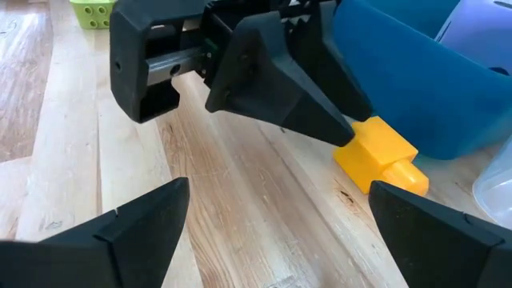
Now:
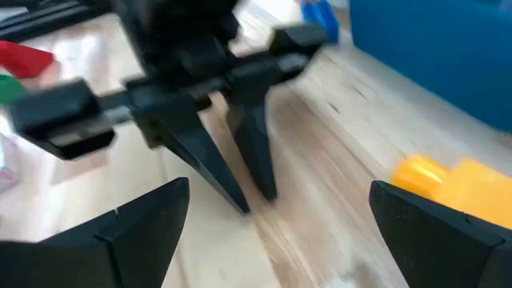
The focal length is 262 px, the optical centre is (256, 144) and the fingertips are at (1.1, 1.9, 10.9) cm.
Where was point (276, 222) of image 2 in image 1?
[211, 232]
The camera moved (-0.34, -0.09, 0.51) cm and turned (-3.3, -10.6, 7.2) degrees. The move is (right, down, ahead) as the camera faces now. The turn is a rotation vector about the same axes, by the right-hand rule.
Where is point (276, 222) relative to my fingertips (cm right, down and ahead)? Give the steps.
Match in image 1: (211, 232)
Lens distortion: small
With the camera's turn undone = (211, 232) rotated by (3.3, 10.6, -7.2) degrees = (270, 216)
Shift in x = 270 - 276 = -6 px, too small to triangulate
Depth by eye: about 15.1 cm
Right of the camera = (x - centre x) * depth / focal length = (276 - 256) * 15.1 / 262 = 1.2 cm
Down from the camera = (y - centre y) * depth / focal length = (222 - 144) * 15.1 / 262 = 4.5 cm
Offset = (right, down, depth) - fingertips = (1.2, 4.5, 15.1) - (1.1, 1.9, 10.9) = (0.1, 2.6, 4.2) cm
Between the fingers? no
